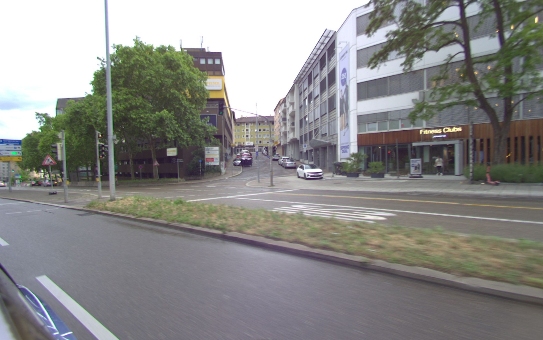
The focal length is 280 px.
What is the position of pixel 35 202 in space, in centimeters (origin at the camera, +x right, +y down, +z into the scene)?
(-1373, 192, 1673)

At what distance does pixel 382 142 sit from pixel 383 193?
13.6 metres

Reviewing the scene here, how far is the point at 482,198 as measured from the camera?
1251 centimetres

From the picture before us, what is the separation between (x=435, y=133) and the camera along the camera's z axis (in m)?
24.7

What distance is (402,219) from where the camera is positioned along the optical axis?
7789 mm

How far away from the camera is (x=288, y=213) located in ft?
30.0

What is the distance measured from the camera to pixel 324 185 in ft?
73.4

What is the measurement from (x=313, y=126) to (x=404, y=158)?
17569mm

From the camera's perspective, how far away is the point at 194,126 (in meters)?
39.5

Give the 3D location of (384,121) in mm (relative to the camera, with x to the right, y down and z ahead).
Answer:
(11509, -4526, 27754)

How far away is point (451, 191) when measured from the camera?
14.6 metres

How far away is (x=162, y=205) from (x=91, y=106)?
35.0 m

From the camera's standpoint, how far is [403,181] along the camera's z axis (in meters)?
20.5

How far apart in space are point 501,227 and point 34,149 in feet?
280

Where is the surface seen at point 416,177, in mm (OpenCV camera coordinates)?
(11447, 620, 21602)

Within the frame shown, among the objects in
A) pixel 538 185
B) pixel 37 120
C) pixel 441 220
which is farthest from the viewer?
pixel 37 120

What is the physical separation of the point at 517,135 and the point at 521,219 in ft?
61.1

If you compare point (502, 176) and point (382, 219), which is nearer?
point (382, 219)

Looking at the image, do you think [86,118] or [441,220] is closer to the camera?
[441,220]

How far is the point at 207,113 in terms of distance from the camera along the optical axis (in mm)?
51510

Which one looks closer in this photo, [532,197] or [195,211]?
[195,211]

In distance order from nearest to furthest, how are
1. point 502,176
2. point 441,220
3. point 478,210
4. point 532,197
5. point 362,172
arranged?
point 441,220 → point 478,210 → point 532,197 → point 502,176 → point 362,172

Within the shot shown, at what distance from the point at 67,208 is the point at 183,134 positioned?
81.7 feet
